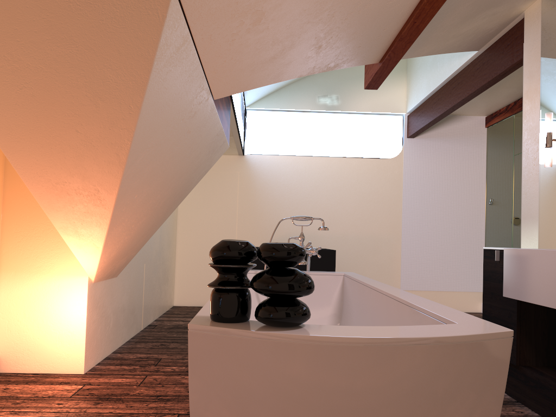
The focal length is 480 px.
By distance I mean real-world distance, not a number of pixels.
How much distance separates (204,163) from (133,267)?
1.28m

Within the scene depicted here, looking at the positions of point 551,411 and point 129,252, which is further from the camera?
point 129,252

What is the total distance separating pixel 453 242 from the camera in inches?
240

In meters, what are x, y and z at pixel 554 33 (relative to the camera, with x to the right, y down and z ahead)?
(1.74, -1.22, 3.03)

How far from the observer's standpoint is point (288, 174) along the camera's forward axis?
607cm

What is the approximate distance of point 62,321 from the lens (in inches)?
117

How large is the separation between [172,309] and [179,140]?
3.63 meters

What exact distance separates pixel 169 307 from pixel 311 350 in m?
4.86

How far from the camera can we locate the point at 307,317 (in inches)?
44.9

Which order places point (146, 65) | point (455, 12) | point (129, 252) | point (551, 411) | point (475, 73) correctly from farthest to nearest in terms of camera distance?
point (475, 73)
point (129, 252)
point (455, 12)
point (551, 411)
point (146, 65)

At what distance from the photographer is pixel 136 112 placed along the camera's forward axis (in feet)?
5.75

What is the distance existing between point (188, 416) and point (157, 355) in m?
1.24

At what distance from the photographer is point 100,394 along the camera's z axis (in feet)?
8.58

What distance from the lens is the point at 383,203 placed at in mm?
6091

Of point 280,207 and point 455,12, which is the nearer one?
point 455,12

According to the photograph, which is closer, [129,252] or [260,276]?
[260,276]

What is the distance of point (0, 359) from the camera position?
116 inches

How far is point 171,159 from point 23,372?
1662mm

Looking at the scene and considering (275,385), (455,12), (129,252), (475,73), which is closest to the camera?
(275,385)

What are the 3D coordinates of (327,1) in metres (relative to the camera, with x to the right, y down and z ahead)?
(0.20, -0.93, 1.97)

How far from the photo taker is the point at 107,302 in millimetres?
3378

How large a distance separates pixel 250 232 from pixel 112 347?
2.76 meters

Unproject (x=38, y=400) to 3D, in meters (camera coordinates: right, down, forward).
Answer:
(-1.24, 0.90, 2.50)
